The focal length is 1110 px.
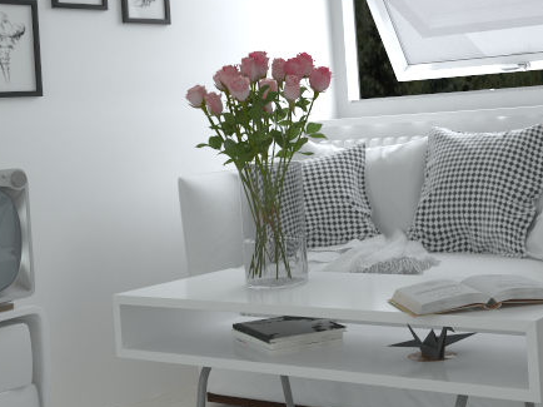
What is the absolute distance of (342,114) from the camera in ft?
15.6

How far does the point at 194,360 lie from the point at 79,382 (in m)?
1.07

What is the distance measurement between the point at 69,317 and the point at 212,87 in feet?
3.40

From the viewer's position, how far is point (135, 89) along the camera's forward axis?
3890 mm

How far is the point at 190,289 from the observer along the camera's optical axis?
114 inches

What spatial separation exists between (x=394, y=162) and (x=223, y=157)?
0.69 meters

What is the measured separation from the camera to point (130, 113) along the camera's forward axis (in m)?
3.87

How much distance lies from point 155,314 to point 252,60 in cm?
75

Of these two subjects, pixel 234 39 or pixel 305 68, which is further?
pixel 234 39

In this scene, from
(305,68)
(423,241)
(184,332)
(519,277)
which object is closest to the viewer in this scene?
(519,277)

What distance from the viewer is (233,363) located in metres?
2.66

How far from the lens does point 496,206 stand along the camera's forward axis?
3502 millimetres

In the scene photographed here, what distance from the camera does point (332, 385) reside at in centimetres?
337

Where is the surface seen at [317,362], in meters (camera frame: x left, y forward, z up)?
(-0.11, 2.56, -0.36)

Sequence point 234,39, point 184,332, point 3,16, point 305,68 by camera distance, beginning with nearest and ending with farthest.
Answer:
point 305,68 < point 184,332 < point 3,16 < point 234,39

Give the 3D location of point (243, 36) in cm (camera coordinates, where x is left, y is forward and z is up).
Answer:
(11, 431, 65)

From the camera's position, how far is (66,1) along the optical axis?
144 inches

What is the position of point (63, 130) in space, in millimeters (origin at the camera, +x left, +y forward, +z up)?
(672, 3652, 238)

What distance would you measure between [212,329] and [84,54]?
3.78 ft

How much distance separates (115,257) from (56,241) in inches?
10.0

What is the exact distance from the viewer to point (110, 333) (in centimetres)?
381

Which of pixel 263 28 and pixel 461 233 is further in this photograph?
pixel 263 28

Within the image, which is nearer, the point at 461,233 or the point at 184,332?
the point at 184,332
